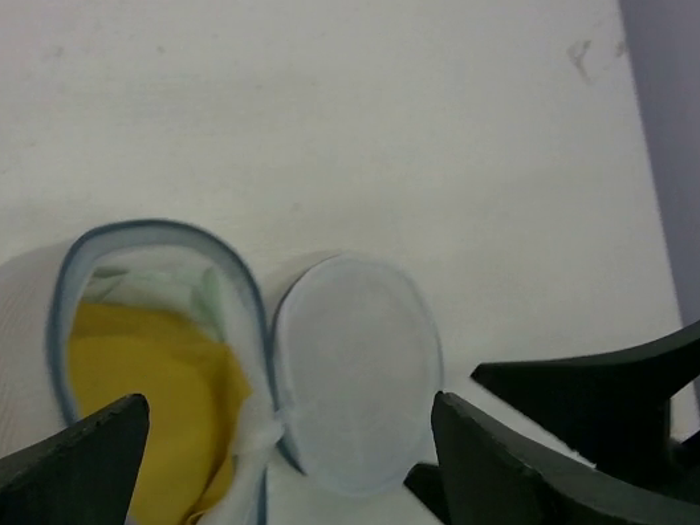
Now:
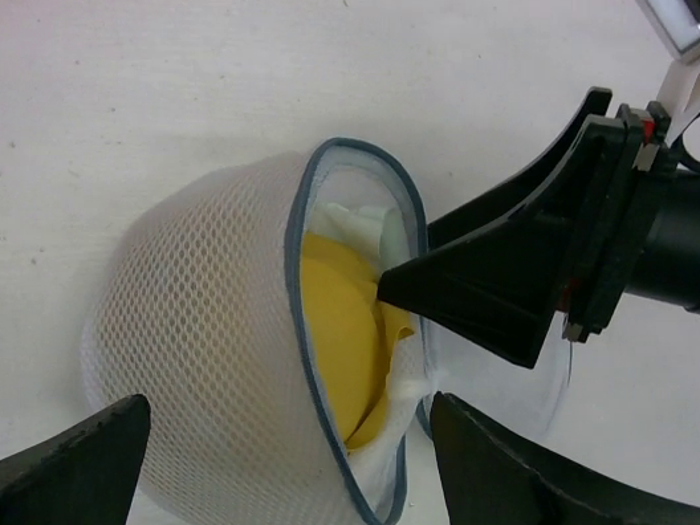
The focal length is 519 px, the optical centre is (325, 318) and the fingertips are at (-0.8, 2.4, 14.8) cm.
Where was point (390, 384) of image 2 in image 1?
[236, 443]
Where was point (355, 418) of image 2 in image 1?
[200, 481]
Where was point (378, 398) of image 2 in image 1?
[223, 459]
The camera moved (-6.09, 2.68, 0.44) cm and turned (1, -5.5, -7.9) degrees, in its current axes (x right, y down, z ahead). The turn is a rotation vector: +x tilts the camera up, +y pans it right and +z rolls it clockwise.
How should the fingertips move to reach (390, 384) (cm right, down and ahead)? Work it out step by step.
Same point in image 1: (236, 443)
Lens distortion: small
Corrected for the turn = (236, 443) rotated by (-1, 5.5, 7.9) degrees = (269, 441)
Disparity in x = 269 - 390 = -121 px
Pixels from centre = 269 - 325 = -56 px
Depth = (focal length × move right - pixels from centre × move ahead) / disparity = (519 × (-6.09) - (-56) × 0.44) / (-121) = (-3160.71 - (-24.64)) / (-121) = -3136.07 / (-121) = 25.9 cm
Right of the camera = (x - centre x) × depth / focal length = (390 - 325) × 25.9 / 519 = 3.2 cm
Down from the camera = (y - centre y) × depth / focal length = (384 - 318) × 25.9 / 519 = 3.3 cm
Offset = (right, down, depth) - fingertips = (3.2, 3.3, 25.9) - (-0.8, 2.4, 14.8) = (4.0, 0.9, 11.1) cm
Is that point where the fingertips would close? no
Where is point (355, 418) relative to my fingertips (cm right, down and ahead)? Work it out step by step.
Same point in image 1: (200, 481)
Lens distortion: small
Corrected for the turn = (200, 481) rotated by (-1, 5.5, 7.9) degrees = (230, 472)
Disparity in x = 230 - 355 = -125 px
Pixels from centre = 230 - 325 = -95 px
Depth = (focal length × move right - pixels from centre × move ahead) / disparity = (519 × (-6.09) - (-95) × 0.44) / (-125) = (-3160.71 - (-41.8)) / (-125) = -3118.91 / (-125) = 25.0 cm
Right of the camera = (x - centre x) × depth / focal length = (355 - 325) × 25.0 / 519 = 1.4 cm
Down from the camera = (y - centre y) × depth / focal length = (418 - 318) × 25.0 / 519 = 4.8 cm
Offset = (right, down, depth) - fingertips = (1.4, 4.8, 25.0) - (-0.8, 2.4, 14.8) = (2.2, 2.4, 10.2) cm
Is that point where the fingertips would close? no
